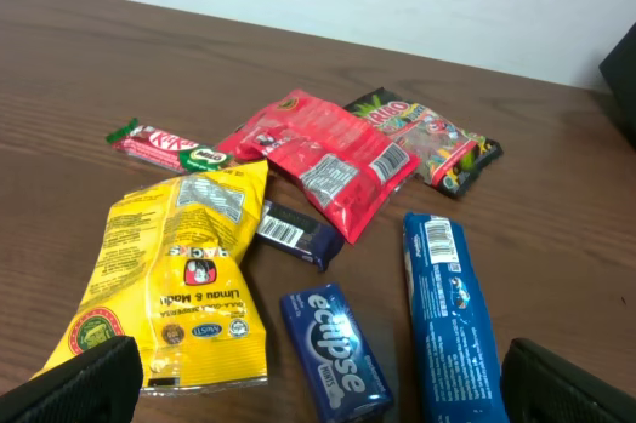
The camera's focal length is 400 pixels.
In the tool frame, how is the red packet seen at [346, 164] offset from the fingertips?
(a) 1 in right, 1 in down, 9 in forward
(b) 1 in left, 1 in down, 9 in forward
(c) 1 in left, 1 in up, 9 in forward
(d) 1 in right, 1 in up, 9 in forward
a
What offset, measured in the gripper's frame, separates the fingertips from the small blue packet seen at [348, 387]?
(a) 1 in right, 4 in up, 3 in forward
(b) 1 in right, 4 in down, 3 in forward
b
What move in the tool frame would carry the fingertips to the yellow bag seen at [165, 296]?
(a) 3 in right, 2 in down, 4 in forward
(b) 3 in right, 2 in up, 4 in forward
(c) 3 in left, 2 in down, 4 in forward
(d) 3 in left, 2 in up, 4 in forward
c
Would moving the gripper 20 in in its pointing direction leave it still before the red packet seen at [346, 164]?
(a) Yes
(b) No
b
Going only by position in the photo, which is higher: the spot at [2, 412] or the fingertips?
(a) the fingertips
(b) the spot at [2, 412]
a
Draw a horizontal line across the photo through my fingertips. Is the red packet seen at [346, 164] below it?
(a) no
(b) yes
a
